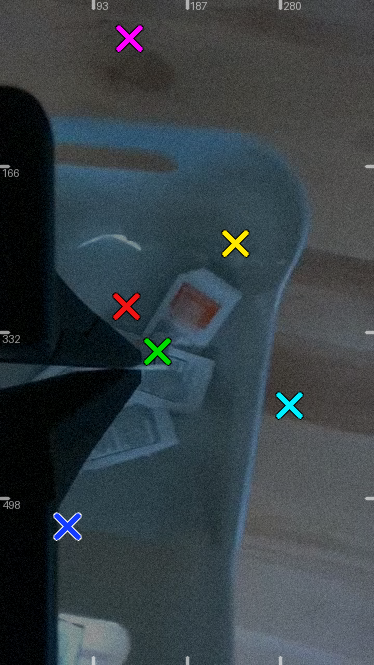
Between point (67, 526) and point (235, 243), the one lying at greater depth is point (67, 526).
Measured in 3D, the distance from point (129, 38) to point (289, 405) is 7.7 inches.
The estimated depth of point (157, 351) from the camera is 6.6 inches.
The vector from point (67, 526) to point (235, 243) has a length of 7.3 inches.
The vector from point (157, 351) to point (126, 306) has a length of 1.1 inches.
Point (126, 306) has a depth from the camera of 6.8 inches.
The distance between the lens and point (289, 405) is 7.0 inches.
